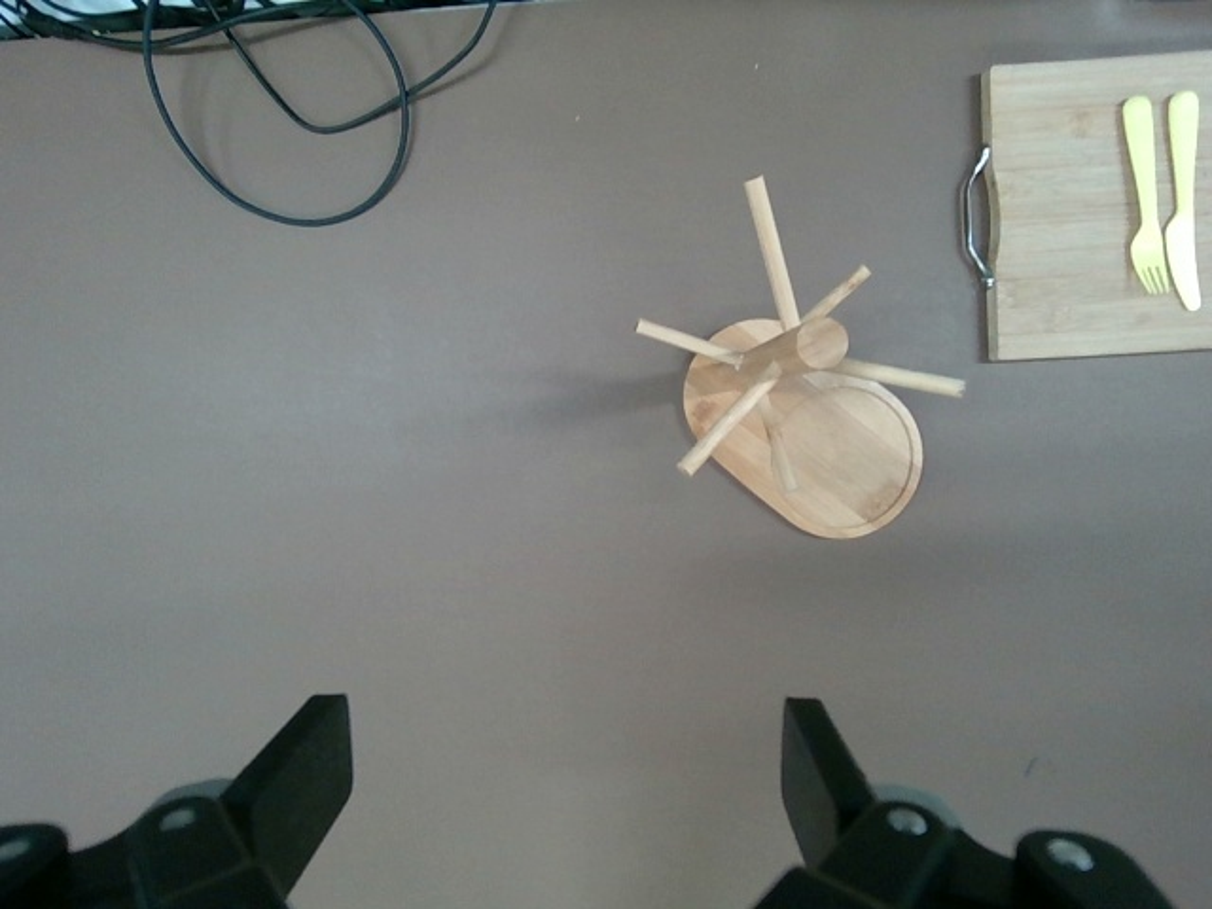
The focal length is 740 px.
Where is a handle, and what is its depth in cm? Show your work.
Pixel: (1180, 146)
Edge pixels: (1183, 91), (1183, 211)
Span in the image = 211 - 91 = 120 px
Real span ≈ 9.2 cm
Distance = focal length × real span / span in the image = 740 × 9.2 / 120 = 56.7 cm
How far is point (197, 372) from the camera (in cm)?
63.3
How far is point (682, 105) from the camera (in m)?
0.612
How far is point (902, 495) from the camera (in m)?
0.621
